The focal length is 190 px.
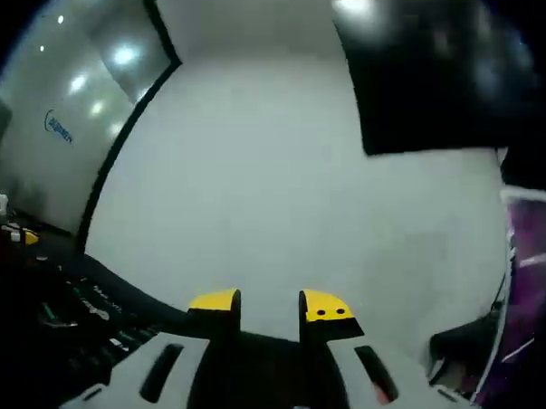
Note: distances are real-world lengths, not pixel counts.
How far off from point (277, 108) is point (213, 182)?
513 millimetres

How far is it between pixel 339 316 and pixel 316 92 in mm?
1149

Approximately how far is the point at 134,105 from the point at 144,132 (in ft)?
0.947

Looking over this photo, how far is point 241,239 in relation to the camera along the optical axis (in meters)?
0.710

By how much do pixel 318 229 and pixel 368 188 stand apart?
297mm

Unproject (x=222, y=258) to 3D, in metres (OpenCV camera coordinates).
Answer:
(-0.191, 0.203, 0.687)

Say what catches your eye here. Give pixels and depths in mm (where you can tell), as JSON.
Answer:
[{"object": "toolbox", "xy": [92, 303]}, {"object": "dark panel", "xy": [427, 77]}, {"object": "pale wall", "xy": [273, 194], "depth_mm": 764}]

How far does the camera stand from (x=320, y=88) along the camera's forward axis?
97.4 cm

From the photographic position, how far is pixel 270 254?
690 millimetres

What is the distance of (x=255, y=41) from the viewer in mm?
1174

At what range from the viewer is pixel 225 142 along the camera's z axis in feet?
2.788

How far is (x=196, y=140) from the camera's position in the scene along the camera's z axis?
2.823 ft

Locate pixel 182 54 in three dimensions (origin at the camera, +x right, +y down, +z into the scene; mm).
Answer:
(-758, -1259, 1108)

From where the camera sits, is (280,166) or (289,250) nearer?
(289,250)

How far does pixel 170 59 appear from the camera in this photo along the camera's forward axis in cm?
106.2

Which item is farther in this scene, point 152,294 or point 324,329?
point 152,294

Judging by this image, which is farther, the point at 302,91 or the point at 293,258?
the point at 302,91

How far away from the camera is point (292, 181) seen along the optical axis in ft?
2.564
